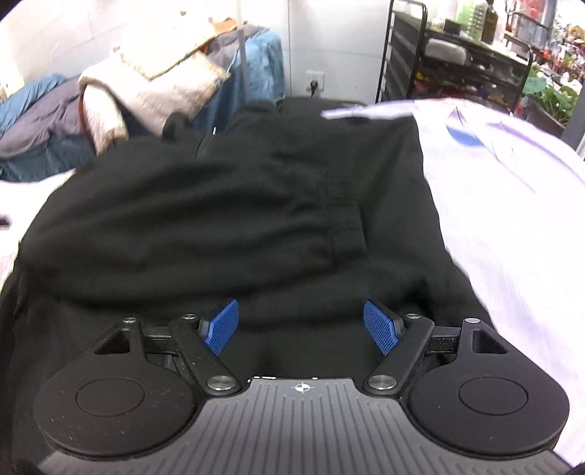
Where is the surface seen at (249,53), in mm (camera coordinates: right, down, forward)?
(-137, -514, 616)

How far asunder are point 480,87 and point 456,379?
798mm

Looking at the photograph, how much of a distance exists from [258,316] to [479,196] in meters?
0.261

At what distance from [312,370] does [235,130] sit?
277 mm

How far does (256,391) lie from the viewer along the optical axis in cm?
5.4

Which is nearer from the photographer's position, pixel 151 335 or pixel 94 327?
pixel 151 335

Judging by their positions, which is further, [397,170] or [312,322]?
[397,170]

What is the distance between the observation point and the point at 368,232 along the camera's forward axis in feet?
0.706

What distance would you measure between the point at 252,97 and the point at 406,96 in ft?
1.390

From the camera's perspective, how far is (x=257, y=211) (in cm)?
21.7

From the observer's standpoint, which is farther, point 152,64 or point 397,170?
point 152,64

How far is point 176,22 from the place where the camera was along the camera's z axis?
51.3 cm

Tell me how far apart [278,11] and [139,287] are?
120.0 cm

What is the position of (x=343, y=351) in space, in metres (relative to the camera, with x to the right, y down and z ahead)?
(0.032, 0.082, 0.186)

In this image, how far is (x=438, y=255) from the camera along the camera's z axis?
0.184 m

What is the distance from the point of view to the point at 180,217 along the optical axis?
20.6 cm

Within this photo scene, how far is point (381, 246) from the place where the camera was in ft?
0.670

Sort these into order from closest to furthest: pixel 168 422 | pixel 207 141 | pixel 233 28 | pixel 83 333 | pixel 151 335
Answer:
pixel 168 422, pixel 151 335, pixel 83 333, pixel 207 141, pixel 233 28

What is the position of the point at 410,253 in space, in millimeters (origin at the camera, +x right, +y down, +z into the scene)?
(82, 10, 191)

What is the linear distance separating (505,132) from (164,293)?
1.518ft

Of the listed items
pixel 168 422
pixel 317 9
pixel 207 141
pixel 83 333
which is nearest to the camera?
pixel 168 422

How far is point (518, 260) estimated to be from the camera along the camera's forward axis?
0.204 m

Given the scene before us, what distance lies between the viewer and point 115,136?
0.520 m
